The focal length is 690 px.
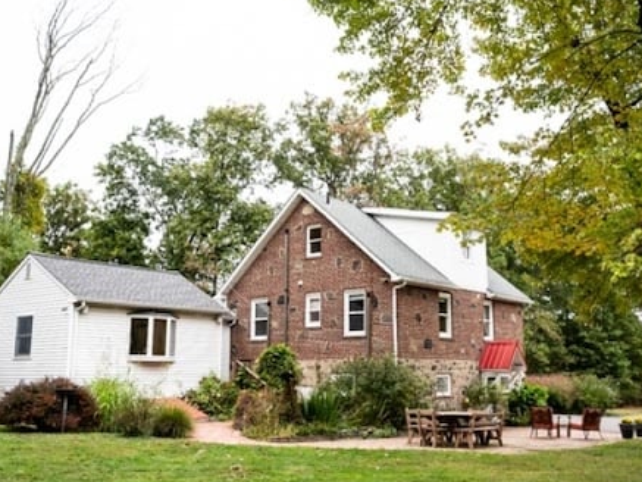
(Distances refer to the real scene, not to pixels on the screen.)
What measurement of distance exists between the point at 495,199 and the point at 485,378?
13856 mm

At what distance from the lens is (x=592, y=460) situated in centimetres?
1276

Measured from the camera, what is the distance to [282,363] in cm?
1725

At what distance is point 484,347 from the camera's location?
993 inches

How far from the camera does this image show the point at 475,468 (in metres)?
11.2

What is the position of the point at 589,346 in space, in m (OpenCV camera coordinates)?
(15.68, 6.13, 39.36)

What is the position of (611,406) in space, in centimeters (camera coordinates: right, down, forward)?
(1445, 821, 3347)

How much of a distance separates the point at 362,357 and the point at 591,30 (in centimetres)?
1163

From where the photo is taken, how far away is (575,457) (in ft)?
43.1

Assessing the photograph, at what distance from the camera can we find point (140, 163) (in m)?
37.3

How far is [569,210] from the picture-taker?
40.7 ft

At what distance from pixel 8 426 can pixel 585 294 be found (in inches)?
532

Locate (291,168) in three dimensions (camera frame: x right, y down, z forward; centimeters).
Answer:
(-165, -412, 3899)

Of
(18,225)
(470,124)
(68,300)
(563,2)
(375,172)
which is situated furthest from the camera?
(375,172)

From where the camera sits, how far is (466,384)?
2378 centimetres

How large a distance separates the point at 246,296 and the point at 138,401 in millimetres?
10620

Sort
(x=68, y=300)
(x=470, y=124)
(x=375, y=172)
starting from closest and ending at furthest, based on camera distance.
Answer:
(x=470, y=124)
(x=68, y=300)
(x=375, y=172)

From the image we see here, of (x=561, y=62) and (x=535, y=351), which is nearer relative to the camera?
(x=561, y=62)

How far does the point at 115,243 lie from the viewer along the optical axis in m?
36.7

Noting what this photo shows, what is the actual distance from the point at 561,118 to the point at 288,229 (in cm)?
1364

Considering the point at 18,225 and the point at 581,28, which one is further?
the point at 18,225

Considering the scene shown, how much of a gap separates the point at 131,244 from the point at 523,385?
21876 mm

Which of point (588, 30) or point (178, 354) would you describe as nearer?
point (588, 30)
